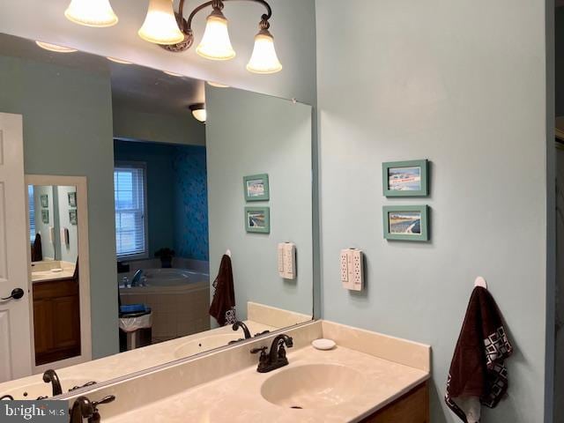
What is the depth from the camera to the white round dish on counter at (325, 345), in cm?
193.1
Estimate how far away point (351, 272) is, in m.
1.880
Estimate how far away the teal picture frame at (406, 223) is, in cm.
171.0
